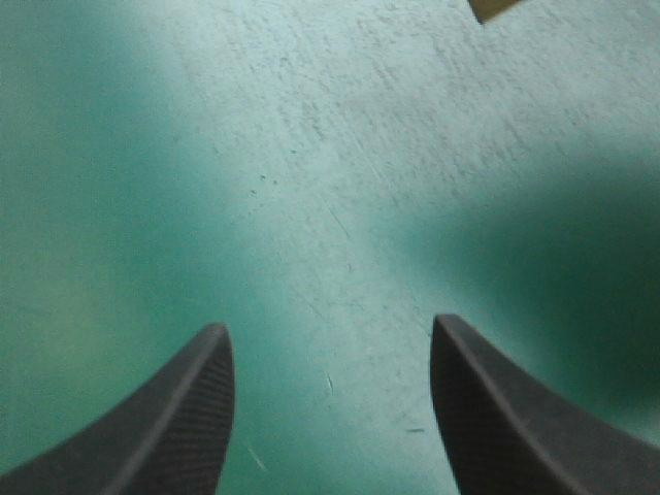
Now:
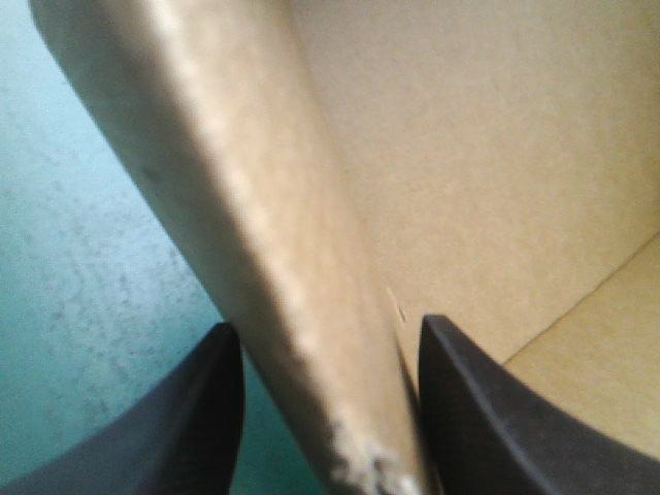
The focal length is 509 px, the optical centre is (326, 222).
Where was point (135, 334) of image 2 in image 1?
[346, 68]
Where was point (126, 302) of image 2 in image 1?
[339, 51]
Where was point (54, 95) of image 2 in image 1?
out of view
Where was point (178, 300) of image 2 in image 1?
[376, 48]
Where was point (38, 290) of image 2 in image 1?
[282, 47]
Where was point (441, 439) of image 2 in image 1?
on the gripper
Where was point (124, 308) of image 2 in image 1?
[338, 54]
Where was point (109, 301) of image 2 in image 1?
[328, 51]
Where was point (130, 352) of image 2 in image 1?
[343, 78]
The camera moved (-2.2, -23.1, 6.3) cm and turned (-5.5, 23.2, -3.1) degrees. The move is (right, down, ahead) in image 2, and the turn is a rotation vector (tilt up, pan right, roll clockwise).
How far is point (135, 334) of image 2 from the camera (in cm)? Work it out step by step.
Same point in image 1: (346, 68)
Lens distortion: small
With the camera's turn undone = (346, 68) rotated by (5.5, -23.2, 3.1) degrees = (139, -5)
Disparity in y = -5 - 334 = -339 px
Pixels from centre = -5 - 222 = -227 px
Depth = (focal length · move down - pixels from centre · move ahead) / disparity = (509 · (-23.1) - (-227) · 6.3) / (-339) = (-11757.9 - (-1430.1)) / (-339) = -10327.8 / (-339) = 30.5 cm
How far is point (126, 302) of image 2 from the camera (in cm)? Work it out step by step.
Same point in image 1: (339, 51)
Lens distortion: small
With the camera's turn undone = (339, 51) rotated by (5.5, -23.2, 3.1) degrees = (131, -26)
Disparity in y = -26 - 302 = -328 px
Pixels from centre = -26 - 222 = -248 px
Depth = (focal length · move down - pixels from centre · move ahead) / disparity = (509 · (-23.1) - (-248) · 6.3) / (-328) = (-11757.9 - (-1562.4)) / (-328) = -10195.5 / (-328) = 31.1 cm
